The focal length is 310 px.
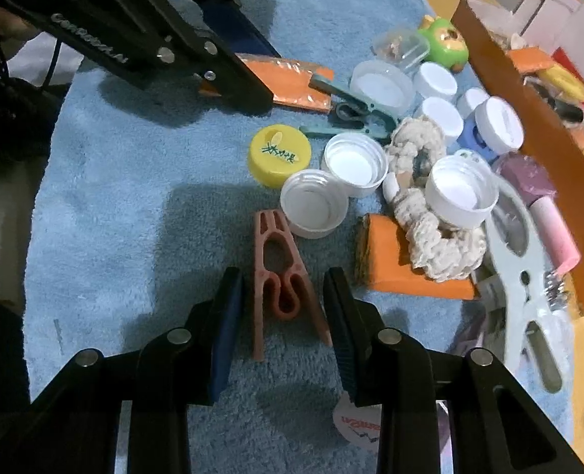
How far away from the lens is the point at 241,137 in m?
0.154

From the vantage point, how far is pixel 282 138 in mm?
142

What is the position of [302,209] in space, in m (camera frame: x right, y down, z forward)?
(0.004, -0.012, 0.134)

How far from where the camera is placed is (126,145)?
146mm

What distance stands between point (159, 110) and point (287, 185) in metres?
0.090

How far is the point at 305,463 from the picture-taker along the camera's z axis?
0.110 metres

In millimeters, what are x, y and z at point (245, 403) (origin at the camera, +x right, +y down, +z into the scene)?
(-18, 71, 117)

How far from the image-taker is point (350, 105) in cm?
15.7

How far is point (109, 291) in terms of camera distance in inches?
4.81

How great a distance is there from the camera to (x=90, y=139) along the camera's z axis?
0.144 metres

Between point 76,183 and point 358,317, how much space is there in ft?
0.496

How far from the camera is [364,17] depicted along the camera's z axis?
0.211 metres

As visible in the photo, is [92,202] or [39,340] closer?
[39,340]

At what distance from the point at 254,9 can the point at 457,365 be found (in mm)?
261

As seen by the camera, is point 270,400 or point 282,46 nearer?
point 270,400

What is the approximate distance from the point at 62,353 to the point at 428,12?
38.1 centimetres

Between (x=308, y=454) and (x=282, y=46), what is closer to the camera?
(x=308, y=454)

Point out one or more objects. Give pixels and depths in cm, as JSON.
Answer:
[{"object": "reddish-brown clothespin", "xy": [278, 279], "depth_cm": 12.1}, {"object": "yellow cap", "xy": [278, 156], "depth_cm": 13.9}]
